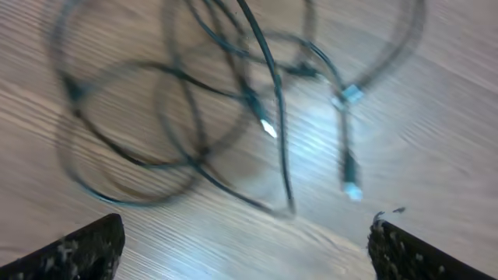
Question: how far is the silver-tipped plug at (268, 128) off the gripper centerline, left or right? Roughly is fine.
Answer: right by 21 millimetres

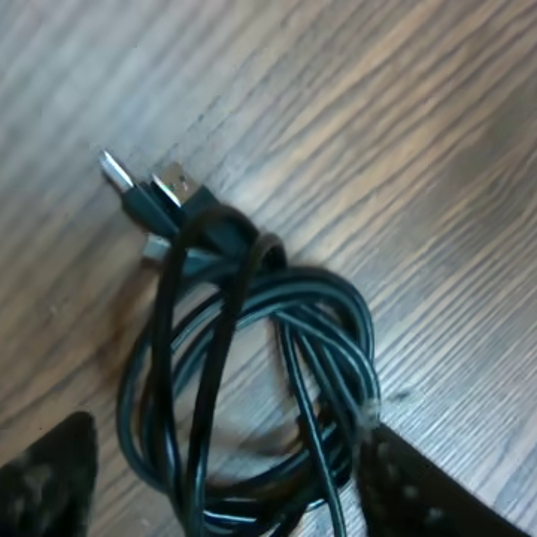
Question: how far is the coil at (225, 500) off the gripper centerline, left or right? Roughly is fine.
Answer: left by 2 millimetres

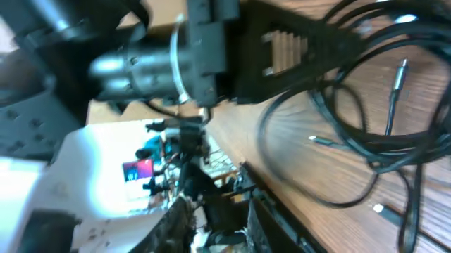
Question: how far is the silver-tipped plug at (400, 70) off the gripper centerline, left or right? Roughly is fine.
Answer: right by 176 millimetres

